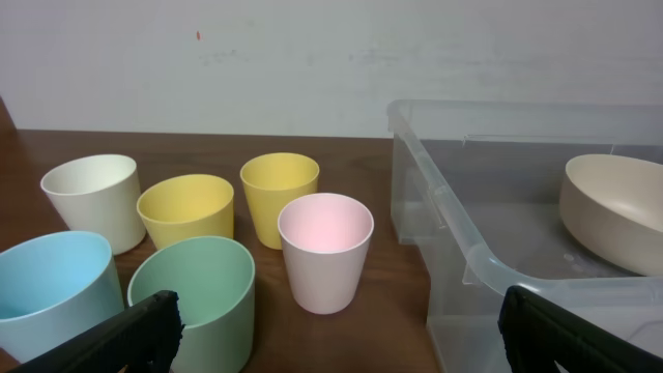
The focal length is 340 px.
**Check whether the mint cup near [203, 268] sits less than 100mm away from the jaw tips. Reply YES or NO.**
NO.

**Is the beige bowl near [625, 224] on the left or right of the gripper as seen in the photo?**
Right.

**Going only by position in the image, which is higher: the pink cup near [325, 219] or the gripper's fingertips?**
The pink cup near [325, 219].

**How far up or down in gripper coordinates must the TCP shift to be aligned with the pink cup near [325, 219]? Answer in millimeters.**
Down: 87mm.

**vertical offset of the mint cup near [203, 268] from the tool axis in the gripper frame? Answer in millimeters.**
Down: 94mm.

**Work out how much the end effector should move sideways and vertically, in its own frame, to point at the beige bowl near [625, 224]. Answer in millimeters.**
Right: 261mm and down: 88mm.

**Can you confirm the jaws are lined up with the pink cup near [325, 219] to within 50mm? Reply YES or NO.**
NO.

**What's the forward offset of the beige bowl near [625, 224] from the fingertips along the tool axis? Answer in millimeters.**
183mm.

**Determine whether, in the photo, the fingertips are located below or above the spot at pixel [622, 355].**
Above.

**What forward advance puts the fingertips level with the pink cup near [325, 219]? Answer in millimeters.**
189mm.

